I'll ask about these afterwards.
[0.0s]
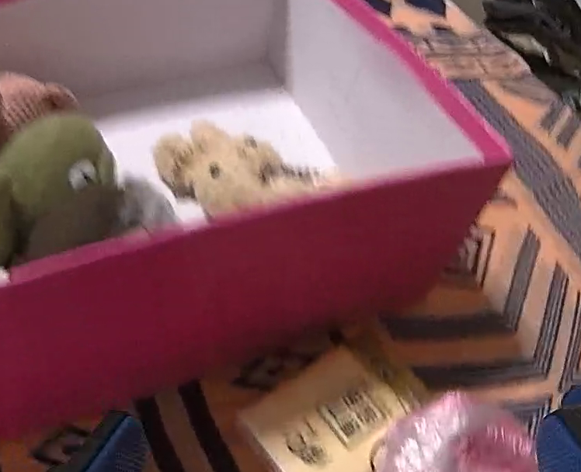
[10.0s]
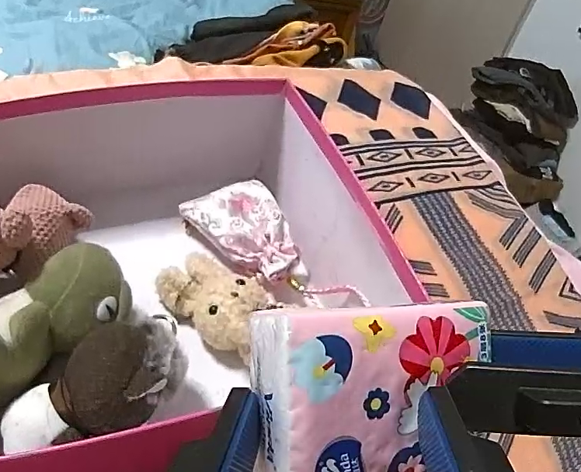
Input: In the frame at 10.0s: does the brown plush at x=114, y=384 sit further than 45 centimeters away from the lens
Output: no
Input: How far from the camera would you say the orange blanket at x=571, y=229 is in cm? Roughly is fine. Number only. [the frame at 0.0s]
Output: 31
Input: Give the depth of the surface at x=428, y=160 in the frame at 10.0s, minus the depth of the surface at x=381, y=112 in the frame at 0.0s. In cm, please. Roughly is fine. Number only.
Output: 28
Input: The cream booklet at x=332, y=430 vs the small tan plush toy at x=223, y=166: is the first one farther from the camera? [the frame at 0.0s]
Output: no
